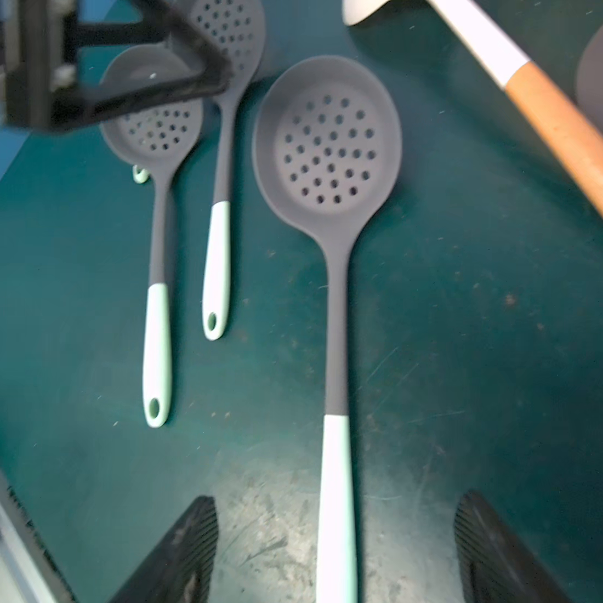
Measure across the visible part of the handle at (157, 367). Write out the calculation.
True size ≈ 10.5 cm
Opposite edges: (157, 283), (157, 427)
Size in pixels = 427 − 283 = 144 px
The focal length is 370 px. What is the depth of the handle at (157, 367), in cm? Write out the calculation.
Depth = focal length × true size ÷ size in pixels = 370 × 10.5 ÷ 144 = 27.0 cm
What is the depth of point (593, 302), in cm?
18.7
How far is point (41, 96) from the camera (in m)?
0.150
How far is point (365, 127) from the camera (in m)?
0.246
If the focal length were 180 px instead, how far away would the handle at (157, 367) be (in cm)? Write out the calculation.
Depth = focal length × true size ÷ size in pixels = 180 × 10.5 ÷ 144 = 13.1 cm
